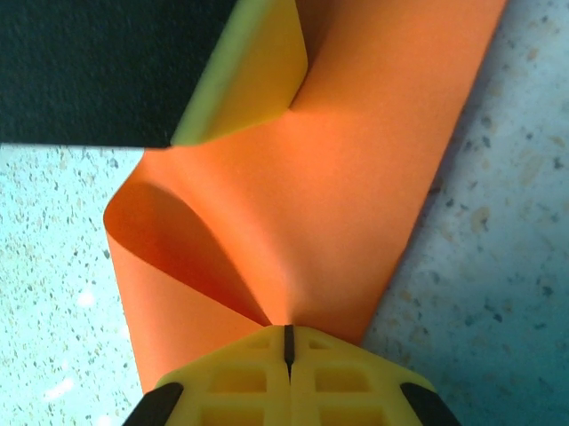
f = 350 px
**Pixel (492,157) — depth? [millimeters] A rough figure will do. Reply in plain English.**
70 millimeters.

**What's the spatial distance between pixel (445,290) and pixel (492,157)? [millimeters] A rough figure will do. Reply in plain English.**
Straight line: 30 millimeters.

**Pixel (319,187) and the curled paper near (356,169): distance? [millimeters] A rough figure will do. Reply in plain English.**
approx 10 millimeters

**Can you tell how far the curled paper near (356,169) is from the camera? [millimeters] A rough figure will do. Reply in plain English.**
Depth: 82 millimeters.

